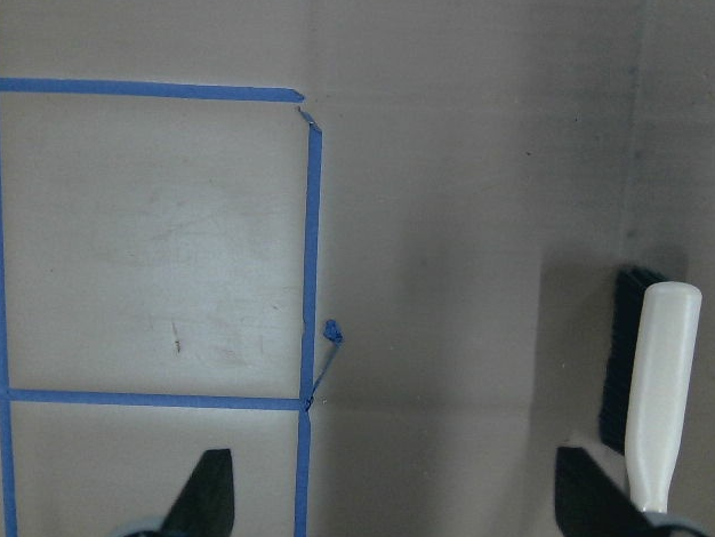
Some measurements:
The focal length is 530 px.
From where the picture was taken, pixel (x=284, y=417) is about 16.7 inches away.
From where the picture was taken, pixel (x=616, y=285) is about 16.2 inches away.
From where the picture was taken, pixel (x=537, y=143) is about 15.6 inches away.
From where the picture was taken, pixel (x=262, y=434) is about 16.8 inches away.
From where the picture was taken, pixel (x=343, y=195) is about 15.8 inches away.
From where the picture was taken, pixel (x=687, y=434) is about 16.9 inches away.
